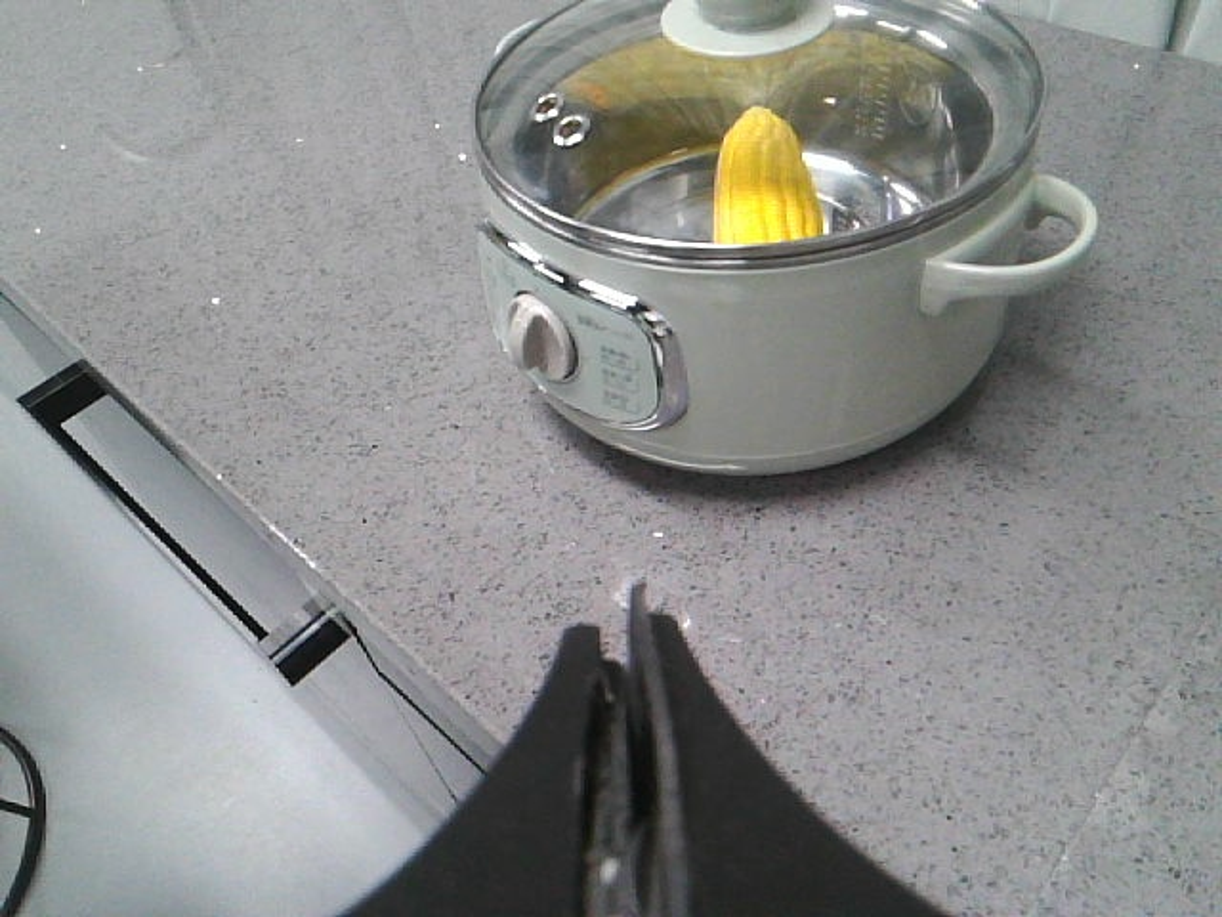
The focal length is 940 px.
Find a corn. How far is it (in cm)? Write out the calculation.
Pixel: (766, 201)
Edge pixels: (716, 175), (810, 175)
Size in the image = 810 − 716 = 94 px
True size ≈ 4.5 cm
Distance from the camera = focal length × true size ÷ size in the image = 940 × 4.5 ÷ 94 = 45.0 cm
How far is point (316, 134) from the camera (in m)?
0.70
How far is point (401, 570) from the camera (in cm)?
42.4
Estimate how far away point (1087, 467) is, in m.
0.42
